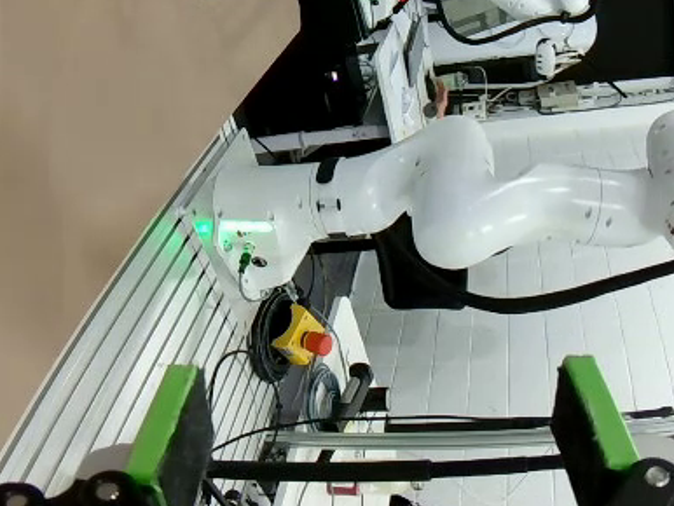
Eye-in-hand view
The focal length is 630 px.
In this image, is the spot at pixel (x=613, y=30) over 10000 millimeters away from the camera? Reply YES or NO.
NO
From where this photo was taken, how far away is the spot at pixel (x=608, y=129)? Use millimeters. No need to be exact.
4584
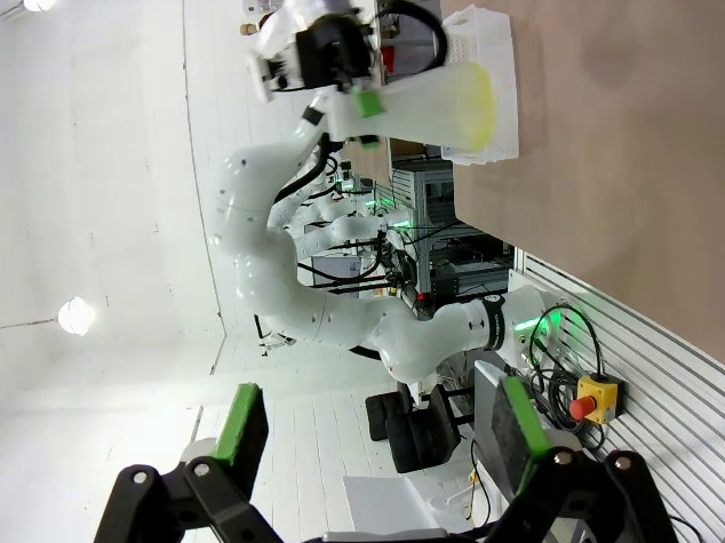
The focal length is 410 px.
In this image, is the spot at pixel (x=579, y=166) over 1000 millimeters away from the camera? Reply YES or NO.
NO
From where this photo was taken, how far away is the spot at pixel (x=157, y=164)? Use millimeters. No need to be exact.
3628
